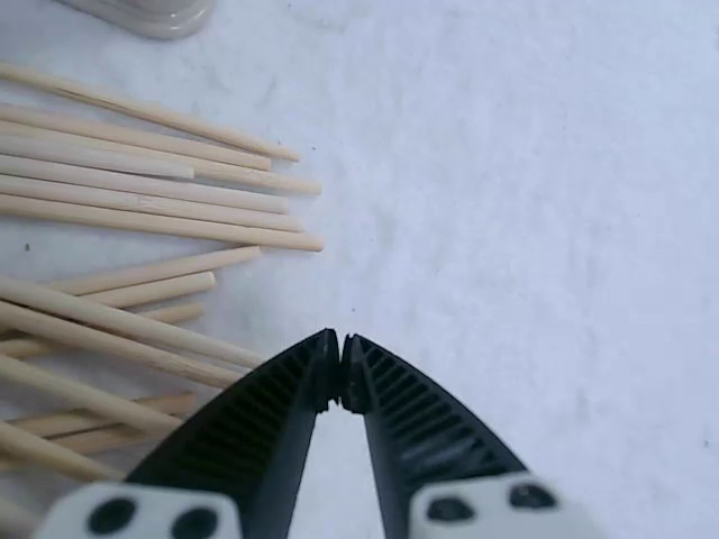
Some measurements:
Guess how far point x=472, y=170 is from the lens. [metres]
0.195 m or so.
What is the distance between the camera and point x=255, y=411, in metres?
About 0.101 m from the camera.
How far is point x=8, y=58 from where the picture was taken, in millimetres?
It's roughly 151 mm from the lens.
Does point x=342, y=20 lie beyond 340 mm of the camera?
no
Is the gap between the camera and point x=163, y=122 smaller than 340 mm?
yes
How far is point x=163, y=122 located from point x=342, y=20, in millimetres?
81 mm or so.
